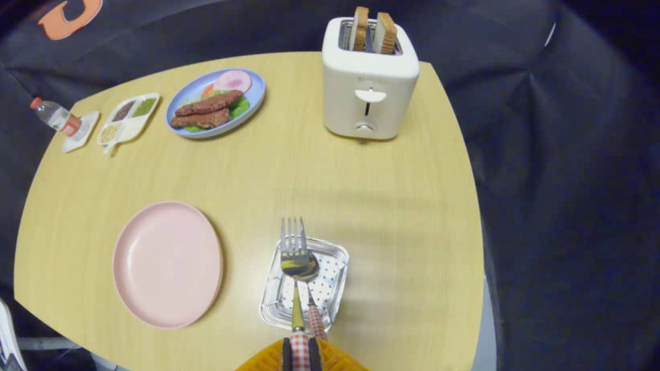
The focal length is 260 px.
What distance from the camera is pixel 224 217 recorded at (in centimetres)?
35.6

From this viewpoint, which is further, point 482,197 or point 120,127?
point 482,197

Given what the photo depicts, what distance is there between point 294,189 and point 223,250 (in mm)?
145

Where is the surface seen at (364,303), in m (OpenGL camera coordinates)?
(0.048, -0.174, -0.303)

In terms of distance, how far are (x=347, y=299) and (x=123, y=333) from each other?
379 millimetres

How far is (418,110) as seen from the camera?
1.538ft

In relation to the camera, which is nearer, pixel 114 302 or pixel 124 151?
pixel 114 302

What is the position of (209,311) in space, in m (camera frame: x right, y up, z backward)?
(-0.167, -0.194, -0.287)

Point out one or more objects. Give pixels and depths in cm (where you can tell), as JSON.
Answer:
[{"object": "wire cutlery holder", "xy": [272, 302]}, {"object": "pink plate", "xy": [167, 263], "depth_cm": 31.2}, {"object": "white toaster", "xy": [369, 85], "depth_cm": 29.9}, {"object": "divided condiment tray", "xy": [129, 117], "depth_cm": 43.8}, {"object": "spoon", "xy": [299, 265]}, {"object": "small bottle", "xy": [54, 115]}]

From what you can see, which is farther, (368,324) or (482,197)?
(482,197)

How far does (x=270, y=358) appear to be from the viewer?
0.299 ft

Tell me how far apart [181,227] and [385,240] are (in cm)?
30.4

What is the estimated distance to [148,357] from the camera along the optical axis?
23.3cm

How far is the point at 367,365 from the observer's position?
257 millimetres

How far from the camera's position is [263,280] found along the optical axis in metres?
0.315

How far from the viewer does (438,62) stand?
632 mm

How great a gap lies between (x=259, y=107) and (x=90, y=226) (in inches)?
16.89

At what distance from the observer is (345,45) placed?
32.8 cm
